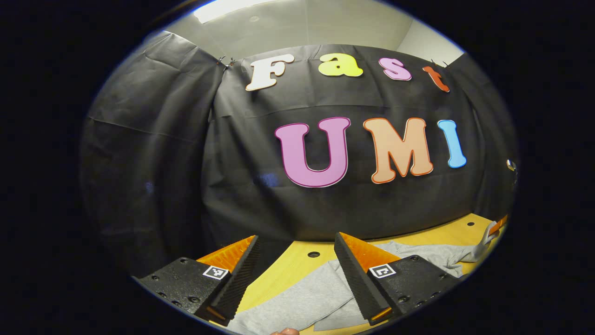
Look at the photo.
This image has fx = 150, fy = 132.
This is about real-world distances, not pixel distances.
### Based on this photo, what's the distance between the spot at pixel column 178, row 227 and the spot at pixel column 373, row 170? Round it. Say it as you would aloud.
Eighty-four centimetres.

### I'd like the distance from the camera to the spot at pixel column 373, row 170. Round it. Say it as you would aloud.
Fifty-six centimetres.

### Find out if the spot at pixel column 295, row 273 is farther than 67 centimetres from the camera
No.

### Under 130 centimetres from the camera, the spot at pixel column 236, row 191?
Yes.

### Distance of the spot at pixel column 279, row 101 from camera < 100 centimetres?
Yes.

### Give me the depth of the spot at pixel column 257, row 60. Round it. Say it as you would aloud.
Seventy centimetres.

